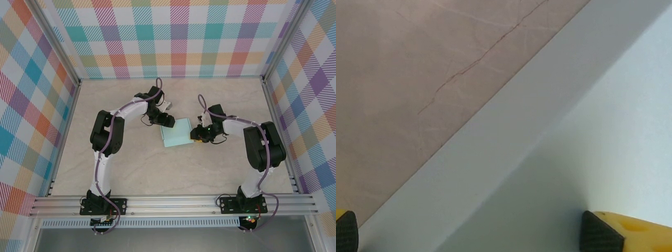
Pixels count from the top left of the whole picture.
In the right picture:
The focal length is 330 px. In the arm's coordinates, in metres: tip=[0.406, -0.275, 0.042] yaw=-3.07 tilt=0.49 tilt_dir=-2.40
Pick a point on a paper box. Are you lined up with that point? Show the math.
Paper box: at (636, 111)
Where the gripper would land: (468, 227)
Error right in the picture ≈ 0.043 m
Error up in the picture ≈ 0.033 m
Picture right, in the arm's axes = (cos(yaw), sin(yaw)) = (cos(-3.07), sin(-3.07)) = (-0.997, -0.072)
Picture up, in the arm's axes = (-sin(yaw), cos(yaw)) = (0.072, -0.997)
Move = error right · picture right + error up · picture up = 0.043 · (-0.997, -0.072) + 0.033 · (0.072, -0.997) = (-0.040, -0.036) m
Target = tip + move = (0.406, -0.275) + (-0.040, -0.036) = (0.366, -0.311) m
Length of the move = √((-0.040)² + (-0.036)²) = 0.054 m
Lined up (within 0.02 m)? 0.054 ≥ 0.02, so no
